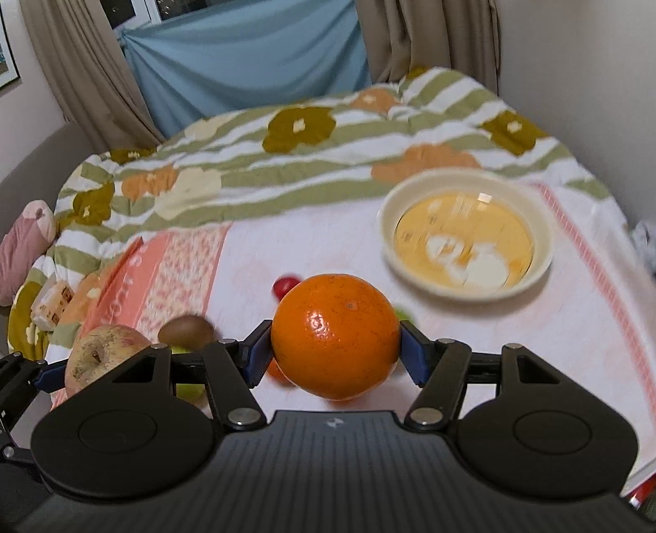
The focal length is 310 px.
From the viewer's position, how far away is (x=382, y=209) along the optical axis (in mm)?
335

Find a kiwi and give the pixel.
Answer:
(186,330)

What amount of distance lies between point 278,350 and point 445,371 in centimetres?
7.0

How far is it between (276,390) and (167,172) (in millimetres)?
969

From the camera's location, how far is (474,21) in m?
0.93

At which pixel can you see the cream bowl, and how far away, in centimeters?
(542, 263), 24.6 centimeters

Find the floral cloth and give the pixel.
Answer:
(558, 330)

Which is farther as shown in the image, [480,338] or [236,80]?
[236,80]

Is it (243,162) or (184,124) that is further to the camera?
(184,124)

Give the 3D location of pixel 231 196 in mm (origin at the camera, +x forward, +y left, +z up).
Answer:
(810, 264, 190)

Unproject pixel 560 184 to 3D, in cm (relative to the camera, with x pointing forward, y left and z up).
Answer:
(54.3, -53.2, 18.3)

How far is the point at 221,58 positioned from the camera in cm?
117.0

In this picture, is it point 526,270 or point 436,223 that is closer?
point 526,270

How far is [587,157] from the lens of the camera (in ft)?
2.40

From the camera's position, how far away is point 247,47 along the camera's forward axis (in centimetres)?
114.7

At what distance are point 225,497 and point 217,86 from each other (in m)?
1.62

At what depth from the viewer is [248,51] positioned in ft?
3.82

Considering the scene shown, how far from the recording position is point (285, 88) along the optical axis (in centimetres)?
131.6

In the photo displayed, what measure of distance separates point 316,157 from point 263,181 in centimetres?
16.3

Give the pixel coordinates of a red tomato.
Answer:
(286, 286)

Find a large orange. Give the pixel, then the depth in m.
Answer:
[335, 337], 0.113 m

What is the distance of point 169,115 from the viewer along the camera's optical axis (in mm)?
1337
